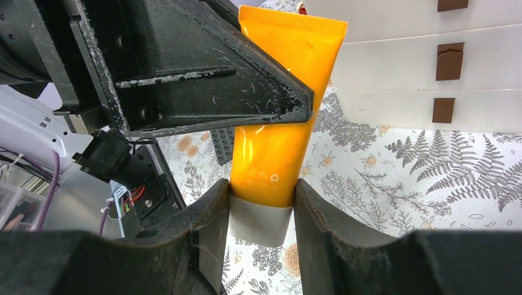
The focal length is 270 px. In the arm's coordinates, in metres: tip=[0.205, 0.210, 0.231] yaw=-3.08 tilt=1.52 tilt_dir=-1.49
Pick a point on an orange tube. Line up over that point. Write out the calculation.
Orange tube: at (300, 38)
Spot straight below the gripper: (262, 183)
Error right in the picture ~ 0.046 m
Error up in the picture ~ 0.030 m
Picture right, in the arm's axes = (cos(yaw), sin(yaw)) = (cos(-3.08), sin(-3.08)) = (-0.998, -0.062)
Picture up, in the arm's axes = (-sin(yaw), cos(yaw)) = (0.062, -0.998)
Move = error right * picture right + error up * picture up = 0.046 * (-0.998, -0.062) + 0.030 * (0.062, -0.998) = (-0.044, -0.033) m
Target = tip + move = (0.205, 0.210) + (-0.044, -0.033) = (0.161, 0.177) m
Length of the move = sqrt((-0.044)**2 + (-0.033)**2) = 0.055 m
Lined up already (within 0.02 m)? 0.055 >= 0.02, so no
